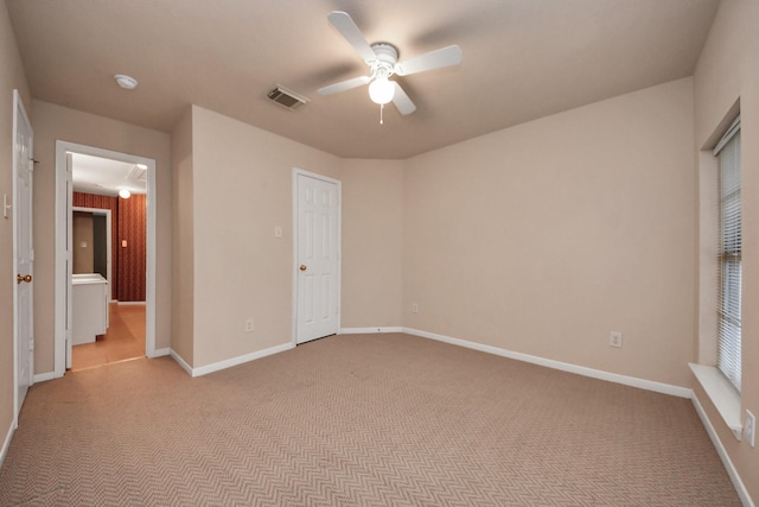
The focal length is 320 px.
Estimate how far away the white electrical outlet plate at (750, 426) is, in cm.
140.7
